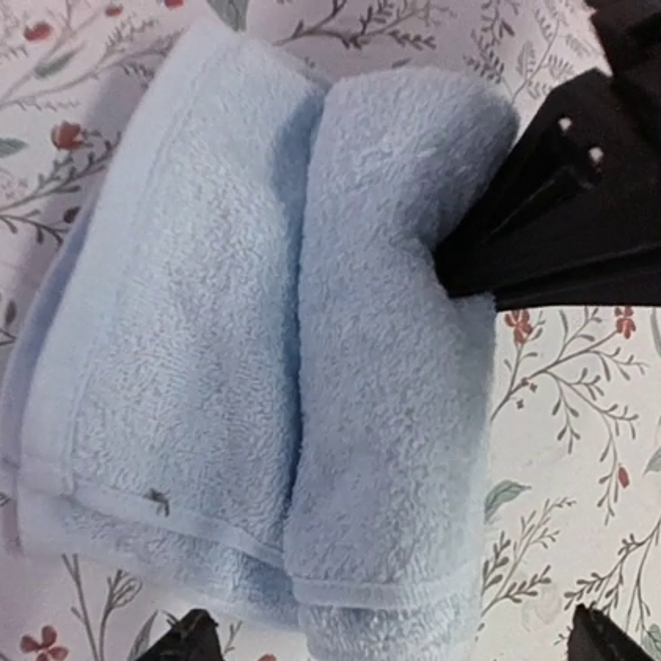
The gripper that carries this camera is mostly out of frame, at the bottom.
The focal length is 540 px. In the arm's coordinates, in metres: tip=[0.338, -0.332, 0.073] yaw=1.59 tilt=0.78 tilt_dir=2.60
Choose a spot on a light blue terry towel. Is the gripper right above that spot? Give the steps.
Light blue terry towel: at (159, 432)
Where the gripper would land: (332, 602)
Error right in the picture ≈ -0.041 m
Error up in the picture ≈ 0.041 m
Picture right, in the arm's axes = (cos(yaw), sin(yaw)) = (cos(1.59), sin(1.59)) = (-0.019, 1.000)
Picture up, in the arm's axes = (-sin(yaw), cos(yaw)) = (-1.000, -0.019)
Move = error right × picture right + error up × picture up = -0.041 × (-0.019, 1.000) + 0.041 × (-1.000, -0.019) = (-0.040, -0.042) m
Goal = tip + move = (0.338, -0.332) + (-0.040, -0.042) = (0.298, -0.374) m
Length of the move = √((-0.040)² + (-0.042)²) = 0.058 m
Lined up (within 0.02 m)? 0.058 ≥ 0.02, so no
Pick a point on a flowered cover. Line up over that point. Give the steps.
Flowered cover: at (19, 90)
Where the gripper would land: (332, 602)
Error right in the picture ≈ -0.109 m
Error up in the picture ≈ 0.154 m
Picture right, in the arm's axes = (cos(yaw), sin(yaw)) = (cos(1.59), sin(1.59)) = (-0.019, 1.000)
Picture up, in the arm's axes = (-sin(yaw), cos(yaw)) = (-1.000, -0.019)
Move = error right × picture right + error up × picture up = -0.109 × (-0.019, 1.000) + 0.154 × (-1.000, -0.019) = (-0.152, -0.112) m
Goal = tip + move = (0.338, -0.332) + (-0.152, -0.112) = (0.186, -0.444) m
Length of the move = √((-0.152)² + (-0.112)²) = 0.189 m
Lined up already (within 0.02 m)? 0.189 ≥ 0.02, so no
